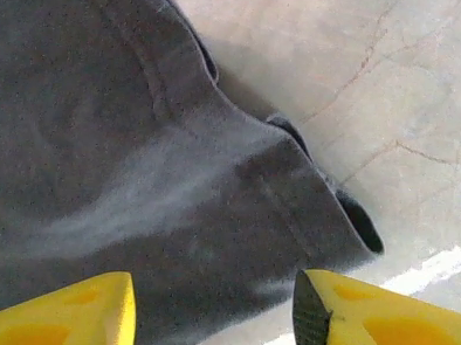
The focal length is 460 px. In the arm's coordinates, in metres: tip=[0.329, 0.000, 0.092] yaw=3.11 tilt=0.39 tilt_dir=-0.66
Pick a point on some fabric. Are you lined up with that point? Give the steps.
Fabric: pixel (41, 137)
Spot straight below the gripper: (278, 175)
Offset right in the image ≈ -0.095 m
Offset up in the image ≈ 0.008 m
Image right, in the arm's axes = (cos(yaw), sin(yaw)) = (cos(3.11), sin(3.11)) = (-1.000, 0.032)
Image up, in the arm's axes = (-sin(yaw), cos(yaw)) = (-0.032, -1.000)
Move = offset right * image right + offset up * image up = -0.095 * (-1.000, 0.032) + 0.008 * (-0.032, -1.000) = (0.095, -0.011) m
Goal = tip + move = (0.329, 0.000) + (0.095, -0.011) = (0.424, -0.011) m
Distance to move = sqrt(0.095^2 + (-0.011)^2) = 0.096 m
Lined up (within 0.02 m)? 0.096 >= 0.02, so no
